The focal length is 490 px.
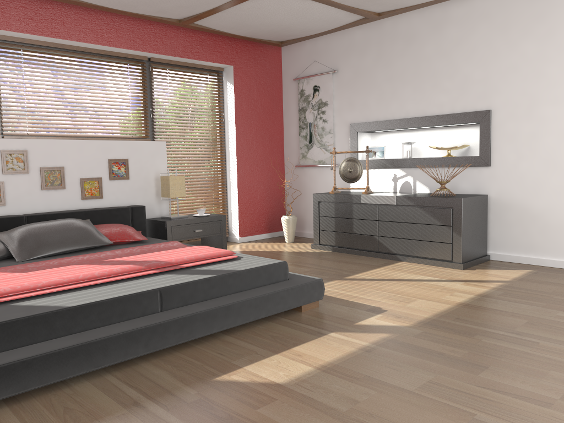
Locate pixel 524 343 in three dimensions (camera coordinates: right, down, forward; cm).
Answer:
(121, 66, 244)

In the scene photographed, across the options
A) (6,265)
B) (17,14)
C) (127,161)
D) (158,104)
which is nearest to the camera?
(6,265)

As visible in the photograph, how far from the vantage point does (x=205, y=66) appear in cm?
565

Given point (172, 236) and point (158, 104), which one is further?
point (158, 104)

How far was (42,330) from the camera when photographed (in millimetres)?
2107

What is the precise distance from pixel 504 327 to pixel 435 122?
2611 mm

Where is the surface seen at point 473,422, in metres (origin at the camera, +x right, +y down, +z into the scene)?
(0.67, 0.74, 1.72)

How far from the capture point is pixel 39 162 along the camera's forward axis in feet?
13.8

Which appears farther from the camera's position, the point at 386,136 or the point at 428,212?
the point at 386,136

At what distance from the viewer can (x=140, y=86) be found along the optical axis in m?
5.13

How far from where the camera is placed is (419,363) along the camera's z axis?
224 cm

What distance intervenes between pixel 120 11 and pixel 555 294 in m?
4.26

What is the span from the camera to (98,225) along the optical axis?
4.08 metres

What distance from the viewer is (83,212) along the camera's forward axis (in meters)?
4.32

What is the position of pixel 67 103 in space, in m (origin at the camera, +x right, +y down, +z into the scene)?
(-2.06, -1.04, 4.68)

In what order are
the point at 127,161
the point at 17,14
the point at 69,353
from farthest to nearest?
the point at 127,161, the point at 17,14, the point at 69,353

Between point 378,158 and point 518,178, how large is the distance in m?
1.56

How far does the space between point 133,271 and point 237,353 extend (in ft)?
2.63

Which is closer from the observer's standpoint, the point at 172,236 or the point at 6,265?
the point at 6,265

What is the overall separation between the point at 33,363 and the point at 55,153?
2.80 m

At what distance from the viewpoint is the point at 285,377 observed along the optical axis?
6.98 feet

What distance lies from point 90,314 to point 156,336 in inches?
12.6

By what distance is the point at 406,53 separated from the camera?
4980mm
